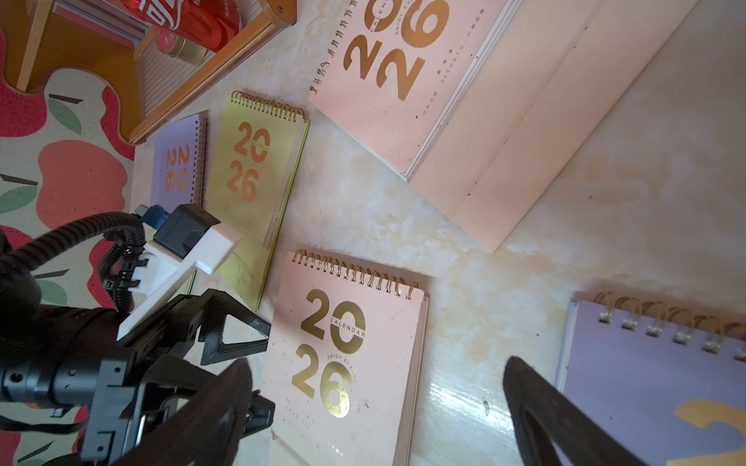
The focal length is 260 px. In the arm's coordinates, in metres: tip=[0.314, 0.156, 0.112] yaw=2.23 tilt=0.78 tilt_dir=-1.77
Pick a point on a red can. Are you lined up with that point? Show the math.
Red can: at (206, 21)
Where the gripper would land if it went straight down: (456, 319)
Error right in the picture ~ -0.279 m
Error up in the picture ~ 0.300 m
Picture right, in the arm's axes = (cos(yaw), sin(yaw)) = (cos(2.23), sin(2.23)) = (-0.612, 0.790)
Picture up, in the arm's axes = (-sin(yaw), cos(yaw)) = (-0.790, -0.612)
Move = error right * picture right + error up * picture up = -0.279 * (-0.612, 0.790) + 0.300 * (-0.790, -0.612) = (-0.066, -0.404) m
Goal = tip + move = (0.314, 0.156) + (-0.066, -0.404) = (0.248, -0.248) m
Length of the move = sqrt((-0.066)**2 + (-0.404)**2) = 0.409 m
Lined up (within 0.02 m)? 0.409 >= 0.02, so no
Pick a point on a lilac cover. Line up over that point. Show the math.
Lilac cover: at (628, 376)
Where the gripper would land if it went straight down: (456, 319)
Error right in the picture ~ 0.084 m
Error up in the picture ~ -0.012 m
Picture right, in the arm's axes = (cos(yaw), sin(yaw)) = (cos(2.23), sin(2.23)) = (-0.612, 0.790)
Picture up, in the arm's axes = (-sin(yaw), cos(yaw)) = (-0.790, -0.612)
Move = error right * picture right + error up * picture up = 0.084 * (-0.612, 0.790) + (-0.012) * (-0.790, -0.612) = (-0.042, 0.074) m
Goal = tip + move = (0.314, 0.156) + (-0.042, 0.074) = (0.272, 0.230) m
Length of the move = sqrt((-0.042)**2 + 0.074**2) = 0.085 m
Lined up before moving (within 0.02 m)? 0.085 >= 0.02, so no
